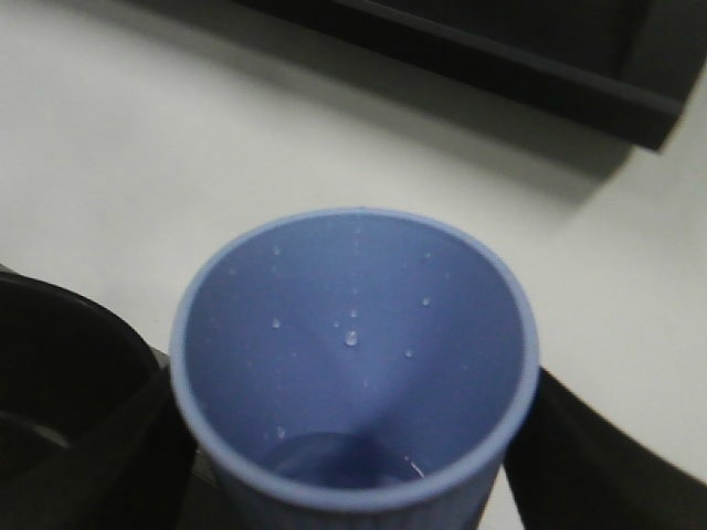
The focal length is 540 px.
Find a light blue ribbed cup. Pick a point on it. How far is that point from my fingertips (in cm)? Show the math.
Where the fingertips would meet: pixel (360, 400), depth: about 11.7 cm
Light blue ribbed cup: pixel (355, 347), depth: about 14.5 cm
Forward = object depth - fingertip depth = 14.5 - 11.7 = 2.8 cm
Right of the fingertips: about -0.1 cm
Down from the fingertips: about -0.7 cm
Total distance = sqrt(forward^2 + right^2 + down^2) = sqrt(2.8^2 + (-0.1)^2 + (-0.7)^2) = 2.9 cm
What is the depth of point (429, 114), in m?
0.393
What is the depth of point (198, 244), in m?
0.464
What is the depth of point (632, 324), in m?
0.392
